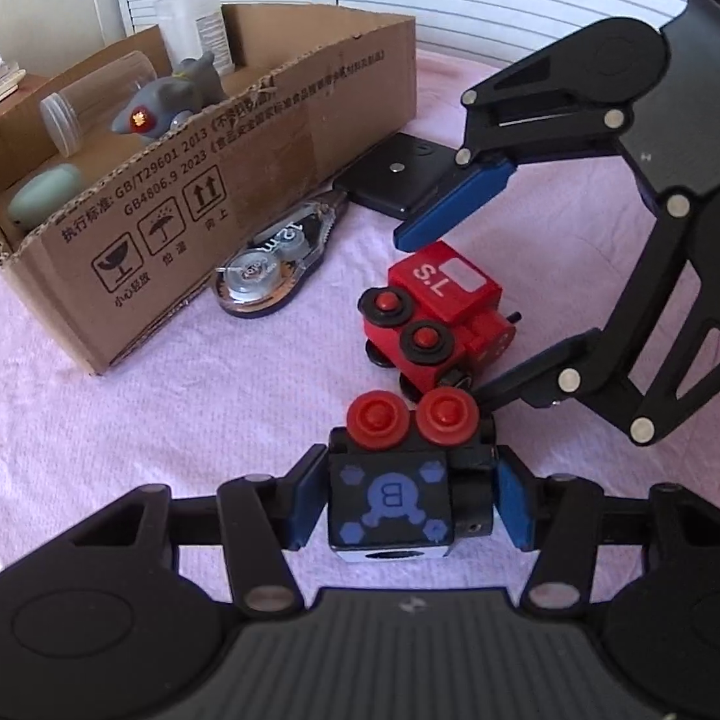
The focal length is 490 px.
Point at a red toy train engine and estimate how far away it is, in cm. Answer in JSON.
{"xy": [434, 324], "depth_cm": 16.4}
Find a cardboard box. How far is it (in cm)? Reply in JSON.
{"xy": [321, 87], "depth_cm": 21.2}
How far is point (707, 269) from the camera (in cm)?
11.6
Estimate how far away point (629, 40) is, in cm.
13.4
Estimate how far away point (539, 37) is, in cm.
49.4
